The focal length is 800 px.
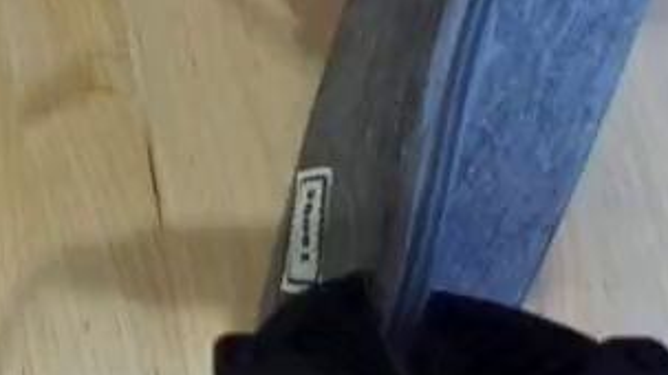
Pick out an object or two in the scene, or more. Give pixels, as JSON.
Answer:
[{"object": "small sewn label", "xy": [309, 232]}]

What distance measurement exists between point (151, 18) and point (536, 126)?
0.147 m

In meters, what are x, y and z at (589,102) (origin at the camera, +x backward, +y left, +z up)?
(-0.247, -0.071, 0.023)

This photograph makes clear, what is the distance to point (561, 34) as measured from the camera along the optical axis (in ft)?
0.770

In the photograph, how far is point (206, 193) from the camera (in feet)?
0.945

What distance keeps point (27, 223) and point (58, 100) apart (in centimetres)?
4.8

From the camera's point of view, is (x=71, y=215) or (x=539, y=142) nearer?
(x=539, y=142)

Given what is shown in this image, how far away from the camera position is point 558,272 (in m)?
0.284

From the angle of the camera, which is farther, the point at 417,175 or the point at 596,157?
the point at 596,157

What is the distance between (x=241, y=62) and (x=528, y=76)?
0.109 metres

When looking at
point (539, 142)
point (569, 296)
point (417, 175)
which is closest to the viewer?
point (417, 175)

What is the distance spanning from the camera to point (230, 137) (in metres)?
0.291

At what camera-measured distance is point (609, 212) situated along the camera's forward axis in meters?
0.288

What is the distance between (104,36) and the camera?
0.978 ft

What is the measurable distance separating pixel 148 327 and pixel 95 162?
6.5 centimetres

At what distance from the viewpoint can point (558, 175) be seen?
9.57 inches

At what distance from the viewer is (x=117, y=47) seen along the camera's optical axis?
11.71 inches

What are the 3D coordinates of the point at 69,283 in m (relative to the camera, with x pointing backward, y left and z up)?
(-0.282, 0.097, -0.035)
